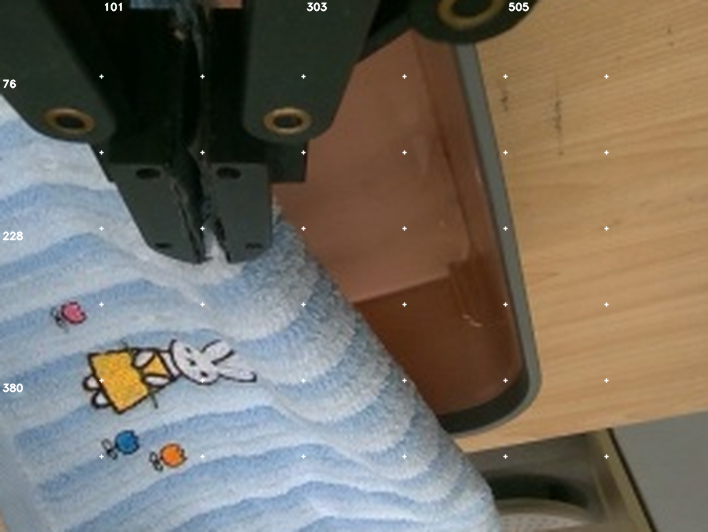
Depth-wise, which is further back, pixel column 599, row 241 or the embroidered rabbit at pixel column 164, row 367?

pixel column 599, row 241

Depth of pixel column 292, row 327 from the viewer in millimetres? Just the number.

139

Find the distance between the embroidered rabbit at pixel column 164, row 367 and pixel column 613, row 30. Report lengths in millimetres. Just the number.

212

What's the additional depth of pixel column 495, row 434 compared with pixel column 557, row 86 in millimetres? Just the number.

206

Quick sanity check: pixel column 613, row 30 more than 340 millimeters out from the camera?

No.

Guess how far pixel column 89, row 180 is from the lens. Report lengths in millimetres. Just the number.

147

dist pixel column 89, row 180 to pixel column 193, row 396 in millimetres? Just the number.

78

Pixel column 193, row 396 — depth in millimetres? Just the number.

185

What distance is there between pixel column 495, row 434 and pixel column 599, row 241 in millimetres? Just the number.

198

